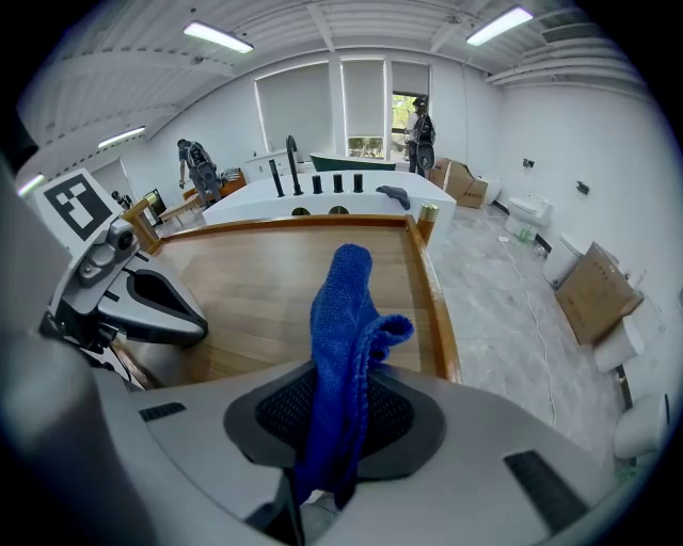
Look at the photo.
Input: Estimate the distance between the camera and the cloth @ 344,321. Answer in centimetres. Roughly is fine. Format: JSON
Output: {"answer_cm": 9}
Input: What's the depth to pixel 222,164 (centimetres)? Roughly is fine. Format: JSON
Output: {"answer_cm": 278}
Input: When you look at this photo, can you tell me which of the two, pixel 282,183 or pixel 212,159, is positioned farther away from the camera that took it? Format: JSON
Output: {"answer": "pixel 212,159"}
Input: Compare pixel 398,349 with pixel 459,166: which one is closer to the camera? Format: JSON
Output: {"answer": "pixel 398,349"}
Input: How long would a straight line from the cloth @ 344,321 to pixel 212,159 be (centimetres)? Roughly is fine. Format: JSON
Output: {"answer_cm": 484}
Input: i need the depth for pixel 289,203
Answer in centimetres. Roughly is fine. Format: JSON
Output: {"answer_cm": 76}
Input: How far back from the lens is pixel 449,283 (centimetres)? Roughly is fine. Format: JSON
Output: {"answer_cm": 100}
